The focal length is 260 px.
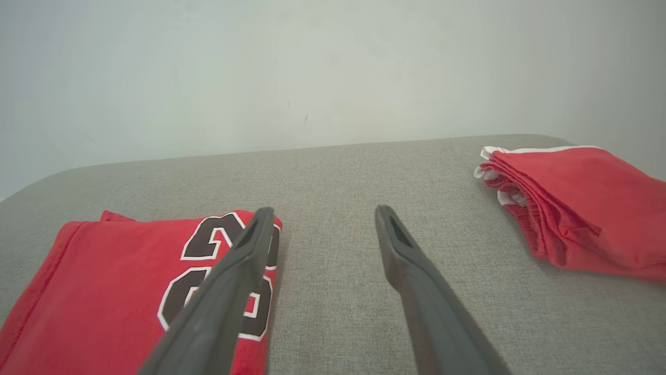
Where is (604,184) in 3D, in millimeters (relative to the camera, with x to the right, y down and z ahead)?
(241, -20, 213)

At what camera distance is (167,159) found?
1.557 feet

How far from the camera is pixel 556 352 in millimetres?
156

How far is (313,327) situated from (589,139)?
0.74 meters

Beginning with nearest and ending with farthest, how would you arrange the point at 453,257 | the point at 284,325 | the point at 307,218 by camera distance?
1. the point at 284,325
2. the point at 453,257
3. the point at 307,218

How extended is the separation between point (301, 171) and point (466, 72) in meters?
0.41

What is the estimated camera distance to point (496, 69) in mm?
495

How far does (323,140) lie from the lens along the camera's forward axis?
0.61 m

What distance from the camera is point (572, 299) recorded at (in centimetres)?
18.0

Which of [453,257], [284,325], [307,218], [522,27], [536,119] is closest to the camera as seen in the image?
[284,325]

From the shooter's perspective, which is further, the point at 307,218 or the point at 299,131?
the point at 299,131

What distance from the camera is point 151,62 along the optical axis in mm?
531

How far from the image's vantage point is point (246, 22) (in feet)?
1.57

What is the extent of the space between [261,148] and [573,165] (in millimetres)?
577

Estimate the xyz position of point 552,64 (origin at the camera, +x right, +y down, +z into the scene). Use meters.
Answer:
(0.433, -0.280, 0.479)

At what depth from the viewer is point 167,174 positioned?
0.41 meters

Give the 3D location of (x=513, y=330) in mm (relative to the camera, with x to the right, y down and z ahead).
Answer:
(124, 86, 170)

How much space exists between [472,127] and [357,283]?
51.7 centimetres

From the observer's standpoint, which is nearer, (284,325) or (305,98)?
(284,325)

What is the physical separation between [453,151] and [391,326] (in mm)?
297

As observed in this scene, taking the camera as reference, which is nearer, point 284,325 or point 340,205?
point 284,325

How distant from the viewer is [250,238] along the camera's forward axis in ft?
0.30

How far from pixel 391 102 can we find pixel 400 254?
532mm
